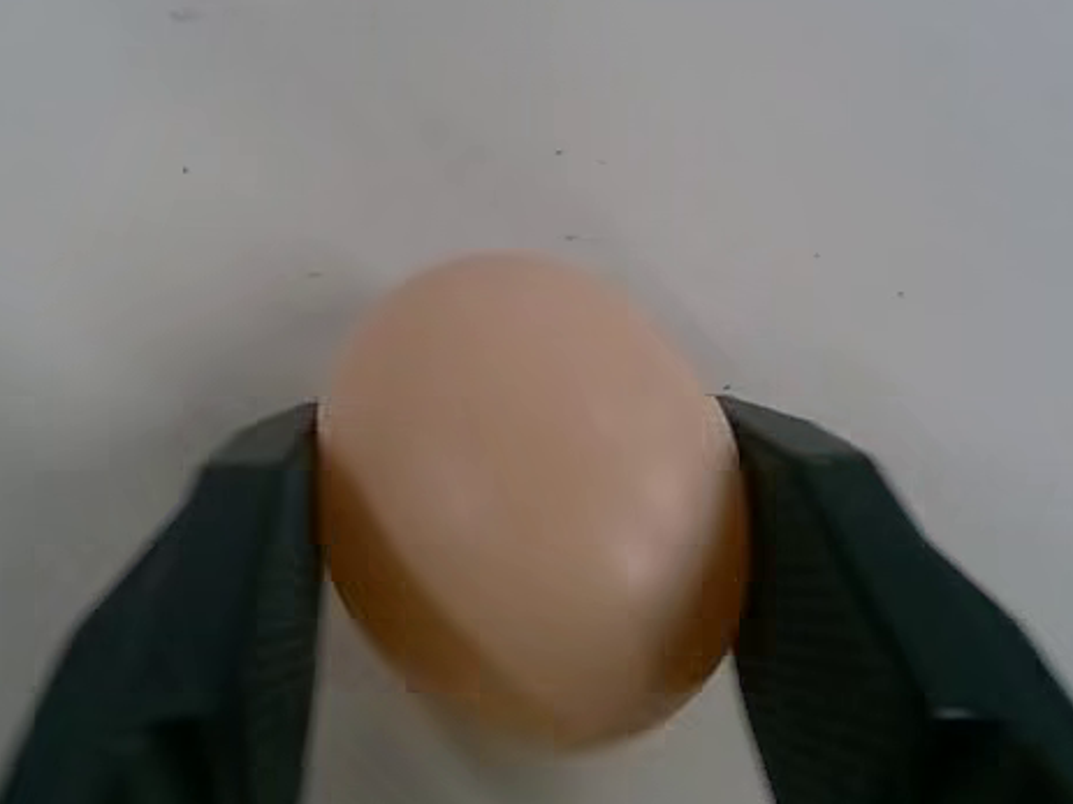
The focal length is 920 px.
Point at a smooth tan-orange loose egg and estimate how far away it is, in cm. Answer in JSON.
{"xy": [531, 496], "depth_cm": 7.6}
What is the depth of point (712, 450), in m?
0.082
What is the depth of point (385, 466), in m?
0.080
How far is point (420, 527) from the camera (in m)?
0.078
